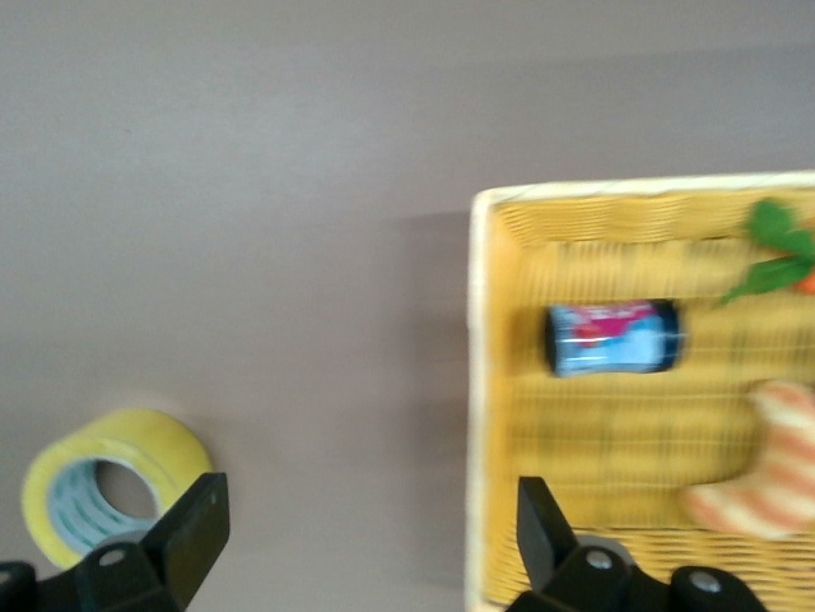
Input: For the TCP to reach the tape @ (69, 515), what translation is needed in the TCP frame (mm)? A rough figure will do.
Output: I can touch the tape @ (69, 515) with my fingertips by moving 236 millimetres left, 113 millimetres down and 182 millimetres forward.
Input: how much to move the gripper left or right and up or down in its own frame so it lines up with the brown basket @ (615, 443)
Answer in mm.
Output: The alignment correction needed for the brown basket @ (615, 443) in the tool frame is 163 millimetres right and 62 millimetres down.
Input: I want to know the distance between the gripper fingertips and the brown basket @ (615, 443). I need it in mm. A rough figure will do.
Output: Distance from the fingertips to the brown basket @ (615, 443): 258 millimetres.
